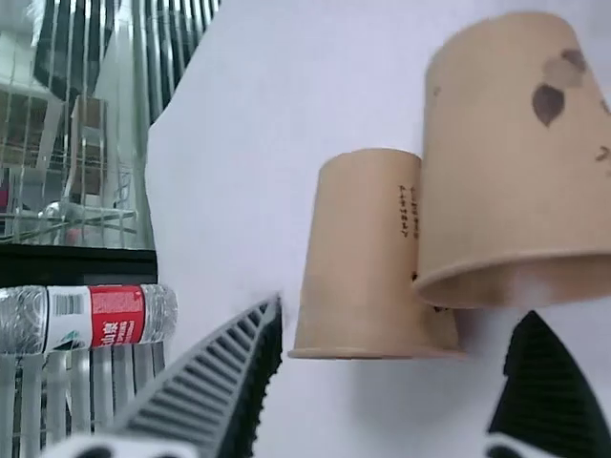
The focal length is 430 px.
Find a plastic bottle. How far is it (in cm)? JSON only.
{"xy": [43, 319], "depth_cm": 39.2}
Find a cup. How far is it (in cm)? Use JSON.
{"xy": [361, 310], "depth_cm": 15.6}
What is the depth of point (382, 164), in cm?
18.1
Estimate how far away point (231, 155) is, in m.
0.403
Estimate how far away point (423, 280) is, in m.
0.138
